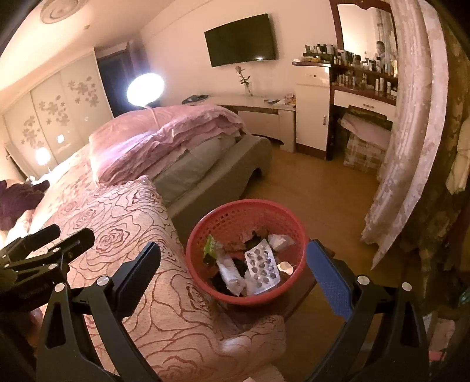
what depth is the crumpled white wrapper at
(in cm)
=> Approximately 27.4 cm.
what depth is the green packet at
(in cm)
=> Approximately 32.5 cm.
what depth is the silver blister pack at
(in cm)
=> Approximately 28.7 cm.
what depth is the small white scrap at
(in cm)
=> Approximately 31.5 cm.
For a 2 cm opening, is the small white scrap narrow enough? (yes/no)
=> no
